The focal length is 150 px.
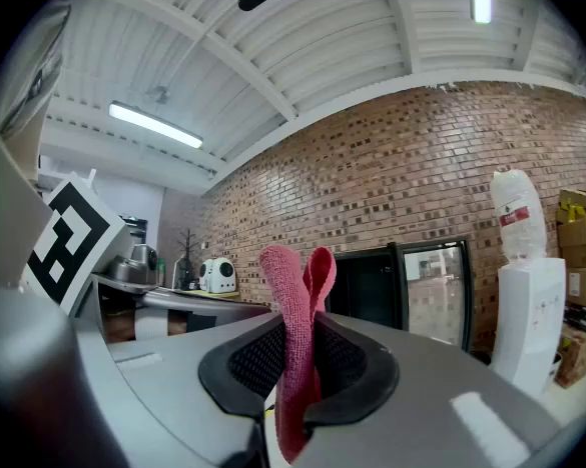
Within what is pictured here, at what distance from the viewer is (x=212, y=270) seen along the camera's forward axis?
1607 millimetres

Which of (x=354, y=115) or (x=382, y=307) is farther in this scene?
(x=354, y=115)

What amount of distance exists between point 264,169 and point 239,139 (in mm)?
916

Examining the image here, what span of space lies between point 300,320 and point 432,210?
115.1 centimetres

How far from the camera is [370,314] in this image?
2.822 feet

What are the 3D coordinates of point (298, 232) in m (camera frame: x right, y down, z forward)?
(0.045, -0.014, 1.350)

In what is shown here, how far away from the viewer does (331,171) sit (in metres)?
1.239

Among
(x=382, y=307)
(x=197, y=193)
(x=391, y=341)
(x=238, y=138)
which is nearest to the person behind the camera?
(x=391, y=341)

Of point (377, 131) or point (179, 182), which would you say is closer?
point (377, 131)

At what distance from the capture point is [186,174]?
7.736ft

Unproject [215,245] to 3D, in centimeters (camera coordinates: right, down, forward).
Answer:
(-117.6, 17.0, 217.9)

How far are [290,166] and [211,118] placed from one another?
4.526 ft

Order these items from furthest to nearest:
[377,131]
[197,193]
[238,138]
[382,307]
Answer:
[197,193], [238,138], [377,131], [382,307]

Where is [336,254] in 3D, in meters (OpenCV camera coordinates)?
(0.220, 0.105, 0.748)

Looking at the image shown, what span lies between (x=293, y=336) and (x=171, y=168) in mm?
3172

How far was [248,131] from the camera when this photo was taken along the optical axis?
196.6 centimetres

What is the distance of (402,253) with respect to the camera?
1.741 feet

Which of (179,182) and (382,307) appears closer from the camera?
(382,307)

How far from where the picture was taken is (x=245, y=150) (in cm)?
207.3

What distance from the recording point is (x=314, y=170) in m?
1.341

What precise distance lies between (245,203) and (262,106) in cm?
127.3

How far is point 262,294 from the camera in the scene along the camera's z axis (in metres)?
1.502

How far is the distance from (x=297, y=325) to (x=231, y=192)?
230.7cm
